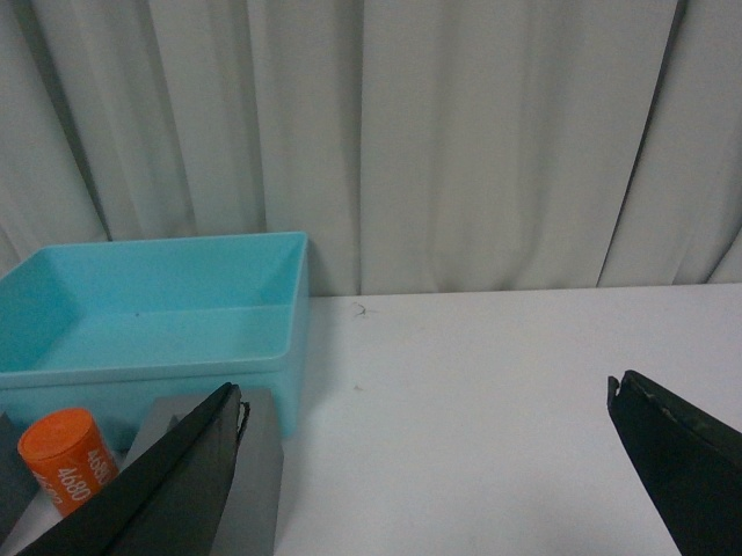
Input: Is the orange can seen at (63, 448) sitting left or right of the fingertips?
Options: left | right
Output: left
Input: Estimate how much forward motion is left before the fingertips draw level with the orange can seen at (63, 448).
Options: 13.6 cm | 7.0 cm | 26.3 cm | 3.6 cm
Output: 13.6 cm
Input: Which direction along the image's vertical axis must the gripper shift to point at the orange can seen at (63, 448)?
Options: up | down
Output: down
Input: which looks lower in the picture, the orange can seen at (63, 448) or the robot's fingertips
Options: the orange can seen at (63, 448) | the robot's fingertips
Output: the orange can seen at (63, 448)
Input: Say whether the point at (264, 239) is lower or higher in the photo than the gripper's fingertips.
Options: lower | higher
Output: higher
